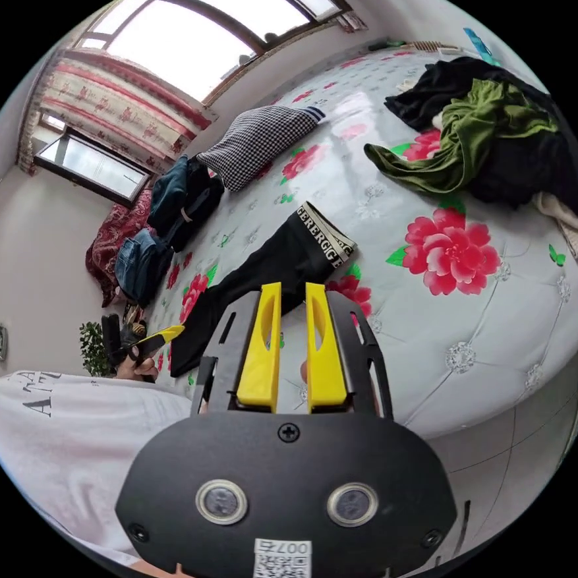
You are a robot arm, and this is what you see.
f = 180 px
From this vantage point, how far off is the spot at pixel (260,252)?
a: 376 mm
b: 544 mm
a
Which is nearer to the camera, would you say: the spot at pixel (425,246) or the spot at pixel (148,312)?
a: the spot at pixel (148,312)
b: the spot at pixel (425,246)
b
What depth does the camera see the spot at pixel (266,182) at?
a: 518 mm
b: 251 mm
a
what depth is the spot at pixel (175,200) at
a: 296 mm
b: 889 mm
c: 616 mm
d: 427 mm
c
